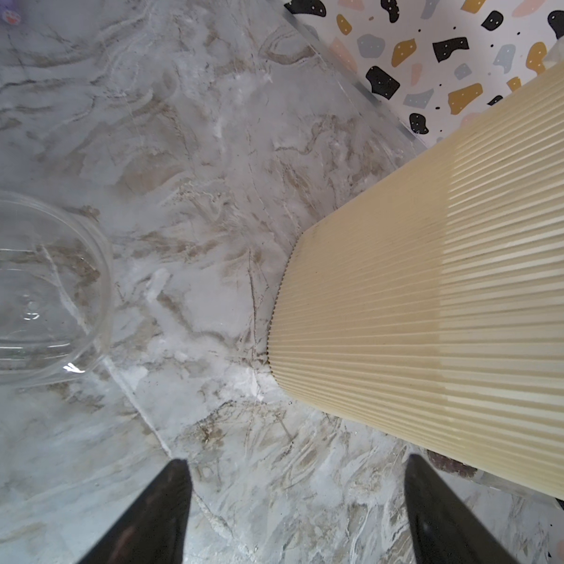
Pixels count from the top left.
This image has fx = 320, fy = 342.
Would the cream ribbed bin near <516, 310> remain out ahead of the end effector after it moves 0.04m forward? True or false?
True
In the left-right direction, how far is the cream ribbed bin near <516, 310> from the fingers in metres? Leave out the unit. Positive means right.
0.092
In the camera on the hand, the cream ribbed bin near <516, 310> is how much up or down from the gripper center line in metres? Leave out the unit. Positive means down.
-0.022
